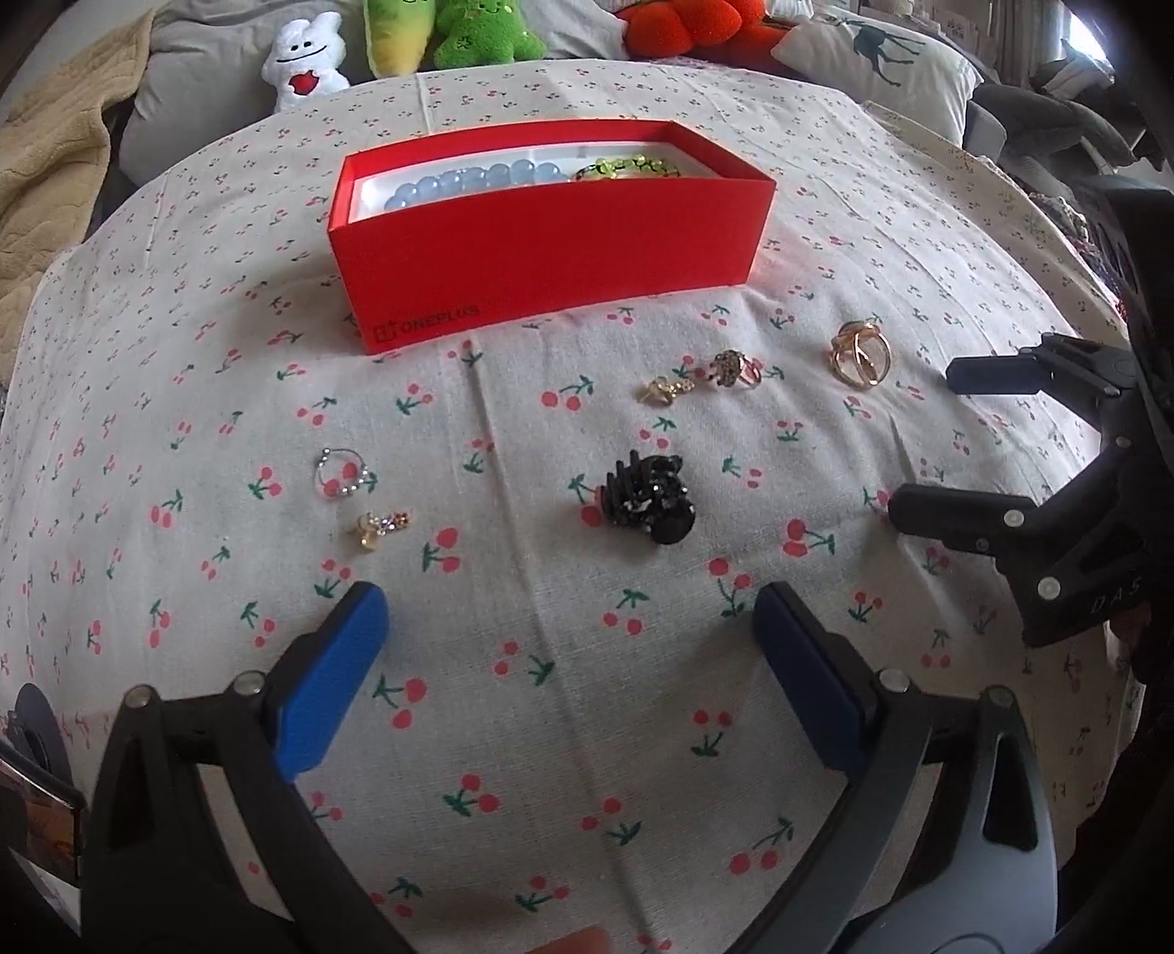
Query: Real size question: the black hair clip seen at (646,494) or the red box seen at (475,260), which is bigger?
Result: the red box
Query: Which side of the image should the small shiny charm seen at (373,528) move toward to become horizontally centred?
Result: right
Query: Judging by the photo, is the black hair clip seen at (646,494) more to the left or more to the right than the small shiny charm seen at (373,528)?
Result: right
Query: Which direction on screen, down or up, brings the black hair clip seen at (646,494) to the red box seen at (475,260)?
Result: up
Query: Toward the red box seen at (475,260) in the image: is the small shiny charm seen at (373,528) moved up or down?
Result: up
